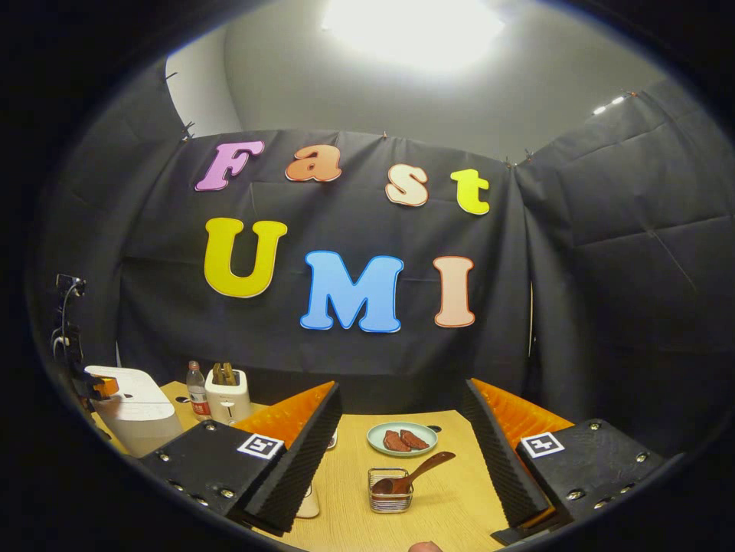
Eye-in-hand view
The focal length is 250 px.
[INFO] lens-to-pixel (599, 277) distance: 53 centimetres
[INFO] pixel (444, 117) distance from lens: 168 centimetres
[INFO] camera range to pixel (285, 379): 74 centimetres
